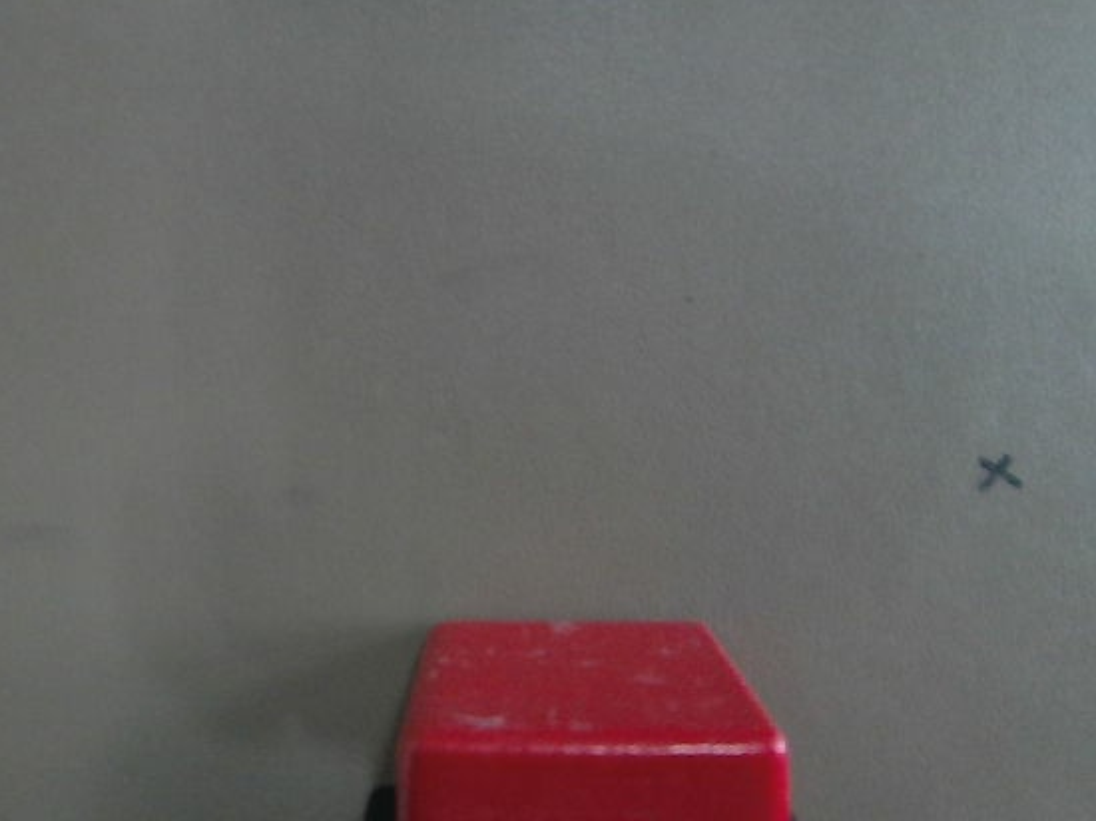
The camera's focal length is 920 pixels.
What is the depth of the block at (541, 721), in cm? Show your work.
Real size ≈ 4.9 cm
Endpoints: (401, 721), (774, 721)
Size in the image = 774 - 401 = 373 px
Distance from the camera = focal length * real size / size in the image = 920 * 4.9 / 373 = 12.1 cm
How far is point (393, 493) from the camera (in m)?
0.171
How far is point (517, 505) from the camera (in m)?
0.171
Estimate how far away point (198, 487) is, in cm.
17.1
